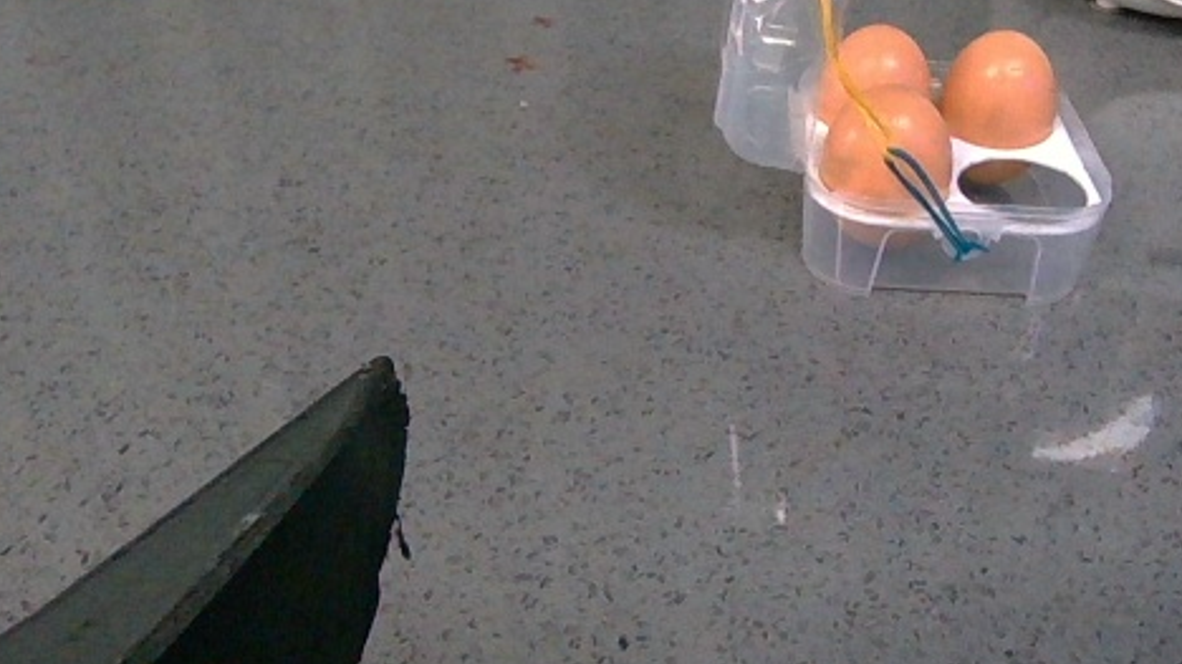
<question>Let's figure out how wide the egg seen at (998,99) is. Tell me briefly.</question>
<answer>Looks like 3.8 centimeters.</answer>
